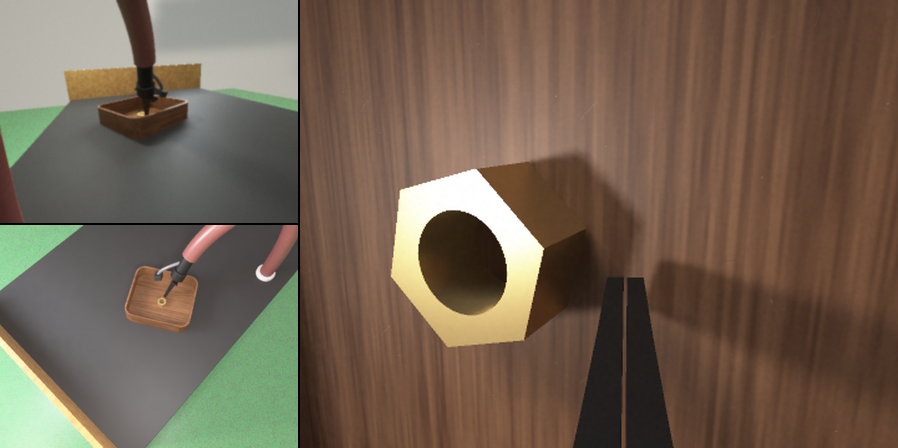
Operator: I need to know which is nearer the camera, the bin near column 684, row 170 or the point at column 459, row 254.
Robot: The bin near column 684, row 170
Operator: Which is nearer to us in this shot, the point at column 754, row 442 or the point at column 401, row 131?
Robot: The point at column 754, row 442
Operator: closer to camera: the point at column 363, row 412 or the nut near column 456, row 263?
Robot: The nut near column 456, row 263
